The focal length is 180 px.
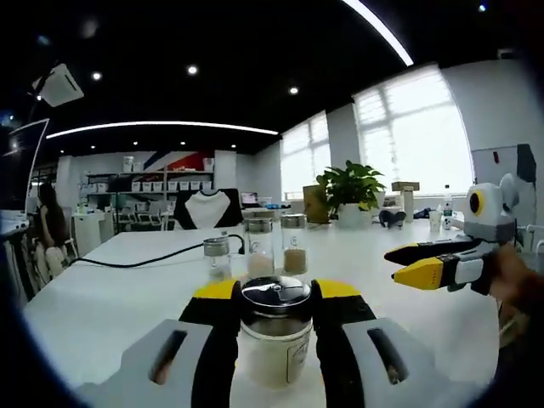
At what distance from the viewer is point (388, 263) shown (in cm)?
35.0

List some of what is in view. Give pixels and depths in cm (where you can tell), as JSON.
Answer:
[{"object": "seasoning bottle", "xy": [273, 337], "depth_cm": 8.1}, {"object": "white worktop", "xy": [101, 297]}, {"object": "black cable", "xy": [144, 263]}, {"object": "potted plant", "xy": [351, 191], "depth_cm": 91.0}]

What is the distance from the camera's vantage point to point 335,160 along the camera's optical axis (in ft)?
9.73

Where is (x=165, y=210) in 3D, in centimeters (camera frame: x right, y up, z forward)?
(-289.3, -21.3, 395.2)

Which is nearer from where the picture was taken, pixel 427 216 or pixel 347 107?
pixel 427 216

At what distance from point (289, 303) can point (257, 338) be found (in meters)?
0.03

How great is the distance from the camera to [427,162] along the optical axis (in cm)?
161.5

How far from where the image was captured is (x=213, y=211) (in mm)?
1140

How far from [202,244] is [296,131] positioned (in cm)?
402.3

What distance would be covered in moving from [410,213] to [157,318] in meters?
1.21

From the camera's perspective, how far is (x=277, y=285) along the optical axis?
106mm

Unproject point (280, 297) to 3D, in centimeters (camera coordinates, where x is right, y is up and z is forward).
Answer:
(0.2, -5.4, 9.1)

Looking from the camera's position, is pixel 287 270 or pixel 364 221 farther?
pixel 364 221

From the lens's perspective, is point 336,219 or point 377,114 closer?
point 336,219

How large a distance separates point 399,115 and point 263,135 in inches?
153.28

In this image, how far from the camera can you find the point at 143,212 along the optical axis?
12.505 feet

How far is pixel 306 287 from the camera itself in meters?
0.10

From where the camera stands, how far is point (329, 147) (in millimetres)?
3074
